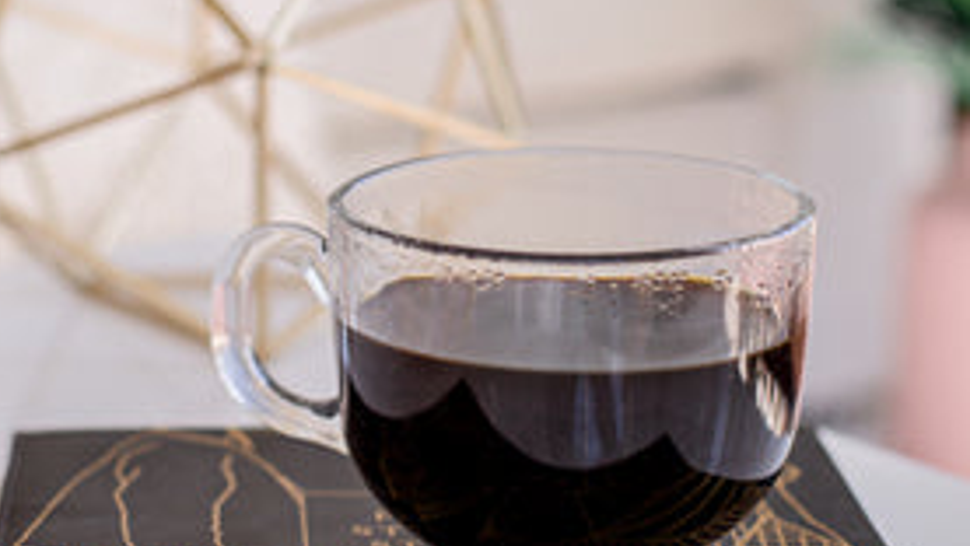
the clear glass cup at pixel <551, 351> depth value: 69.0 centimeters
